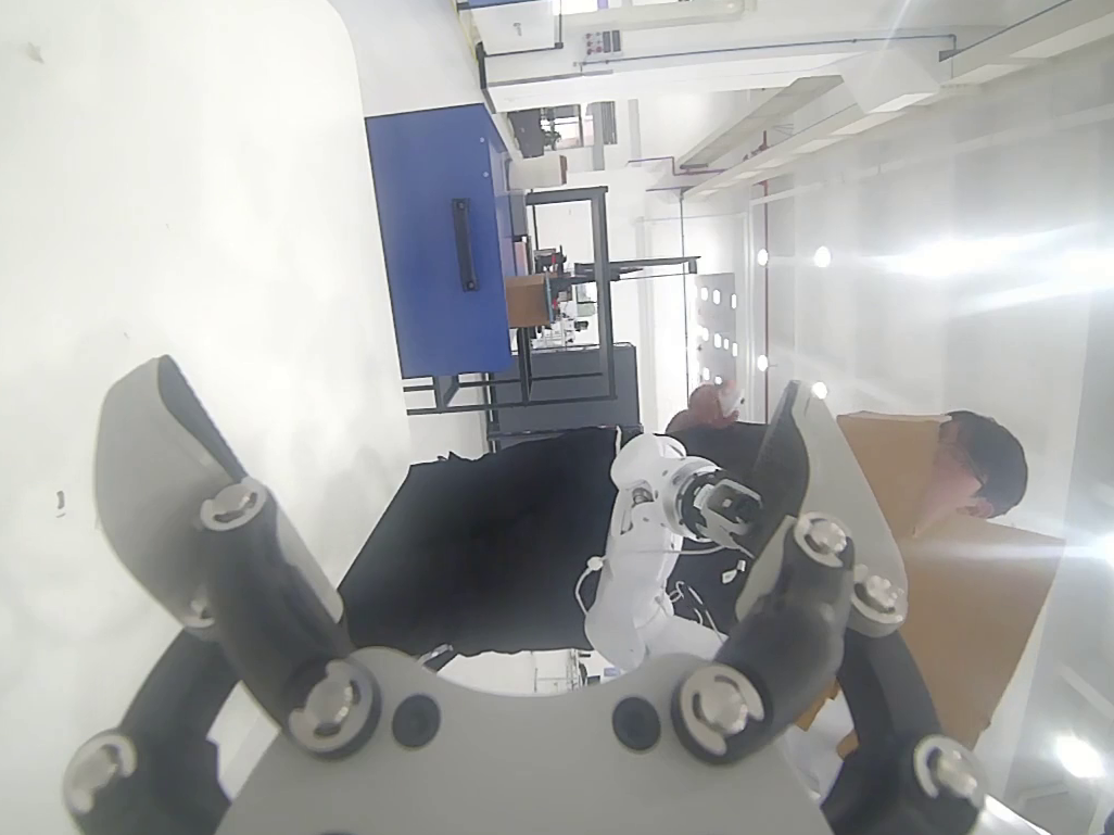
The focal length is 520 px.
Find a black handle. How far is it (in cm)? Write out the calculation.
Location: (459, 205)
Endpoints: (460, 198), (469, 291)
Apparent size = √((469 - 460)² + (291 - 198)²) = 93 px
True size ≈ 13.7 cm
Depth = focal length · true size / apparent size = 520 · 13.7 / 93 = 76.6 cm
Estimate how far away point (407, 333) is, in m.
0.82
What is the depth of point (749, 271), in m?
6.94
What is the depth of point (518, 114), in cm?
691.8
